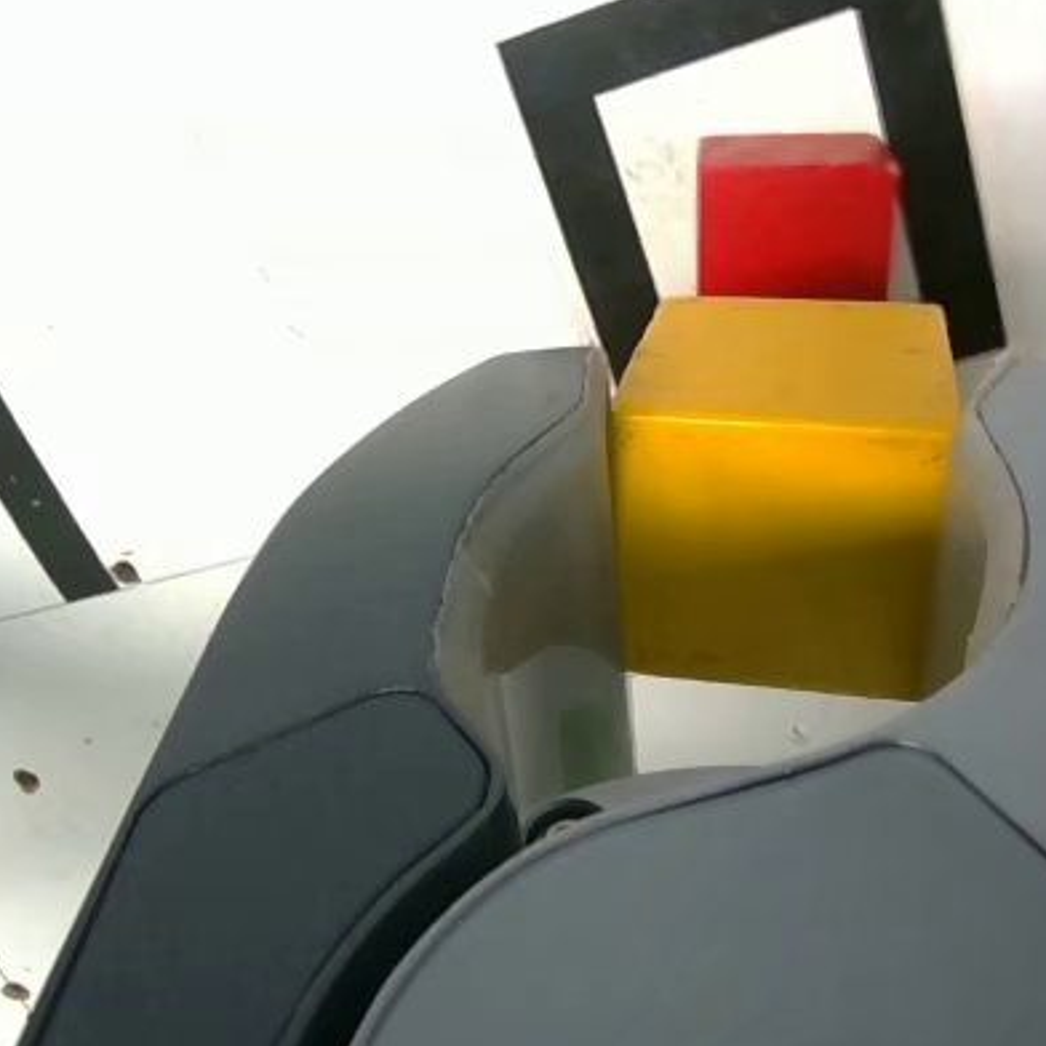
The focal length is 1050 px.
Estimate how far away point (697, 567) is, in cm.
12.2
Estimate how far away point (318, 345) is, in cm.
27.9
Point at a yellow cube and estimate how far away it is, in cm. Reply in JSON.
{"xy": [780, 428], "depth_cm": 11.4}
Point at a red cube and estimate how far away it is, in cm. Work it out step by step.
Pixel: (799, 206)
Edge pixels: (701, 212), (895, 218)
Span in the image = sqrt((895 - 701)^2 + (218 - 212)^2) = 194 px
Real span ≈ 3.8 cm
Distance = focal length * real span / span in the image = 1050 * 3.8 / 194 = 20.6 cm
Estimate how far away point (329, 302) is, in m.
0.273
